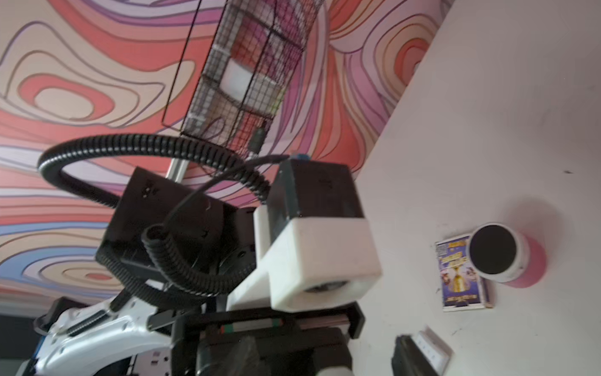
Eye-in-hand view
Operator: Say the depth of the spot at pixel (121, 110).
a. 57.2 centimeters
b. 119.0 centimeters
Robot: a. 57.2 centimeters
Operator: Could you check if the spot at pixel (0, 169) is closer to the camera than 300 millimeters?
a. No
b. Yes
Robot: a. No
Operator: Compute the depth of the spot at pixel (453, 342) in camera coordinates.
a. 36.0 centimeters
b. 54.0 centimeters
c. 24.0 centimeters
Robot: a. 36.0 centimeters
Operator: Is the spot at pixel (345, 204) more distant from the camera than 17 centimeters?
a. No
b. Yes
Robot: a. No
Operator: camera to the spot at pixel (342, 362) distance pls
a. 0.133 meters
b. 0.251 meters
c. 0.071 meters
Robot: a. 0.133 meters
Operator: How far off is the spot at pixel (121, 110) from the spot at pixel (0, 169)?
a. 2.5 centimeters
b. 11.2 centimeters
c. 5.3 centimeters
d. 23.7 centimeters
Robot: d. 23.7 centimeters
